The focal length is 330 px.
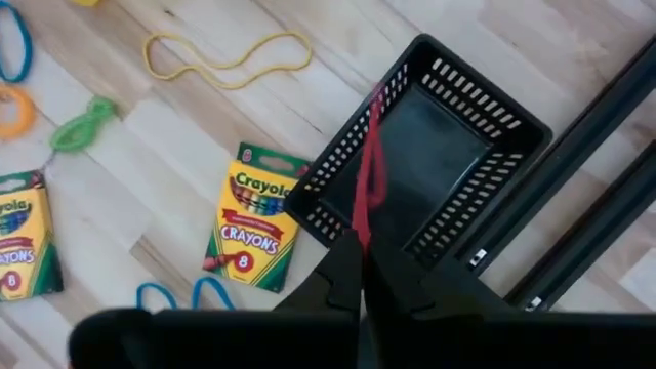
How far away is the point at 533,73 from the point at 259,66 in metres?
0.230

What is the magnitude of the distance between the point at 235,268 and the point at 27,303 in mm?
213

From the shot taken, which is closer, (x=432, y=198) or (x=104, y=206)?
(x=432, y=198)

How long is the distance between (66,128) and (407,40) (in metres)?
0.317

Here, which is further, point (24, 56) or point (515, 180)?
point (24, 56)

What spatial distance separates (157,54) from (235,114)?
0.300 ft

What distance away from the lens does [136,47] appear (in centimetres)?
30.0

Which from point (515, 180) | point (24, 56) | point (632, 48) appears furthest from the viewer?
point (24, 56)

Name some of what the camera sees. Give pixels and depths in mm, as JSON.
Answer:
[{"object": "black bin", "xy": [482, 117], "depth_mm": 254}]

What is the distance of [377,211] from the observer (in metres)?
0.280

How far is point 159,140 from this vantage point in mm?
300

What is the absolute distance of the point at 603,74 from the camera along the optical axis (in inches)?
10.47

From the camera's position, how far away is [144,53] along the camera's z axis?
0.981 feet

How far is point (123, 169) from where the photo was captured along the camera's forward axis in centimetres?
30.3

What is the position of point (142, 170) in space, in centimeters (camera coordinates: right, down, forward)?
(-16.9, -1.5, 30.1)

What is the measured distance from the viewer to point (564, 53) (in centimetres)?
26.8

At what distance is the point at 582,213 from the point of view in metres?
0.269

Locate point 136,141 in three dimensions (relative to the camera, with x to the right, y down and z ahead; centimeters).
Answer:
(-17.5, -4.1, 30.1)
